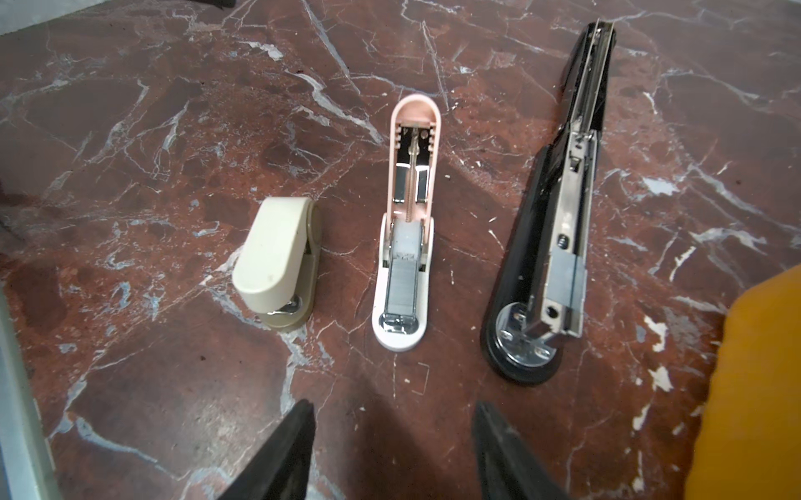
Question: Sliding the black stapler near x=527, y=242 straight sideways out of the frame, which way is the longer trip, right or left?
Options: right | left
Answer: left

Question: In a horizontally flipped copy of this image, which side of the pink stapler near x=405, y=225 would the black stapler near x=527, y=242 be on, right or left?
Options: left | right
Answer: left

